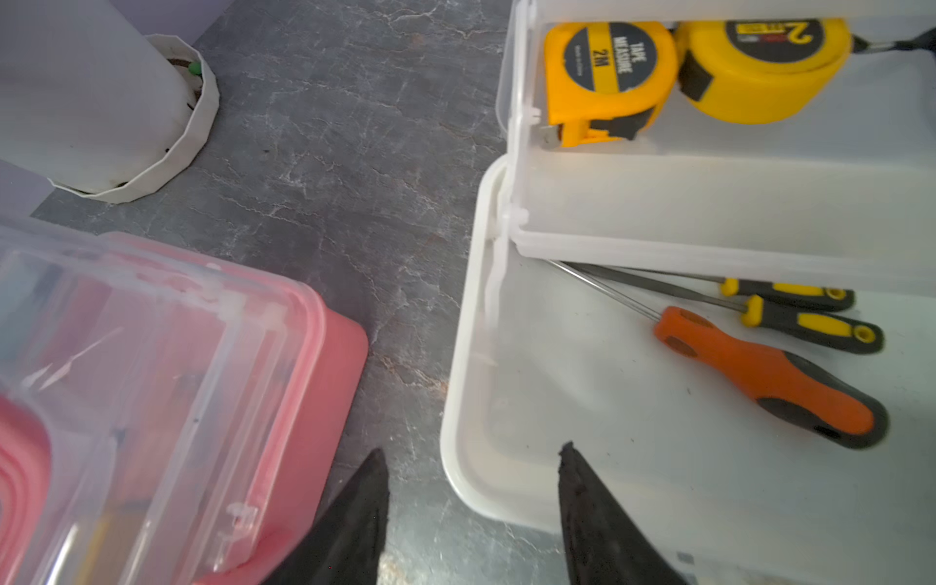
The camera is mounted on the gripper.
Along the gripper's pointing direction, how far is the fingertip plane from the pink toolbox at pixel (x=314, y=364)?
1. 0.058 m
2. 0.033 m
1. 0.058 m
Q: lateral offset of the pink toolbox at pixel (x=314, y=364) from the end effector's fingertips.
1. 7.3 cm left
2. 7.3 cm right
1. 7.3 cm left
